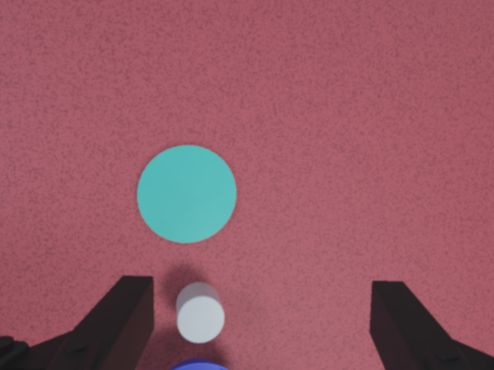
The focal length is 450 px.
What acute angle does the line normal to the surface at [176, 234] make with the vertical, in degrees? ~0 deg
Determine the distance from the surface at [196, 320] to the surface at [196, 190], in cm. ~12.7 cm
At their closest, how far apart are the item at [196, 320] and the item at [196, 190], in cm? ~4.3 cm
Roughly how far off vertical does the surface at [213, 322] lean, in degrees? ~90 deg
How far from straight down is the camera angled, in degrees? ~11 deg
